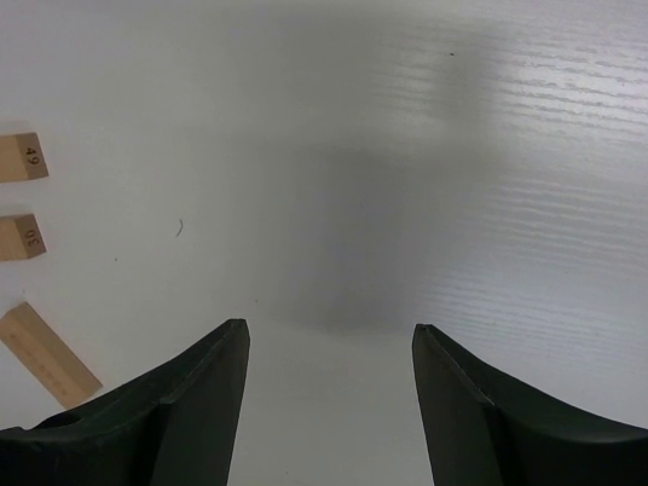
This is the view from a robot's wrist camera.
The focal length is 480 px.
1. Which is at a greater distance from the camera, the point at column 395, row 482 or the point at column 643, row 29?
The point at column 395, row 482 is more distant.
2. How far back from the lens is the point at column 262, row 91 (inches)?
Around 9.0 inches.
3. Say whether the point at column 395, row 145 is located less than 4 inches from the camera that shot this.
Nope.
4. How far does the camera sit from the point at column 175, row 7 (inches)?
Close to 9.0 inches.
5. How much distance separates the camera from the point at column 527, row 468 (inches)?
2.4 inches.
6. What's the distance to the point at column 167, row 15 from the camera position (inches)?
The depth is 9.0 inches.
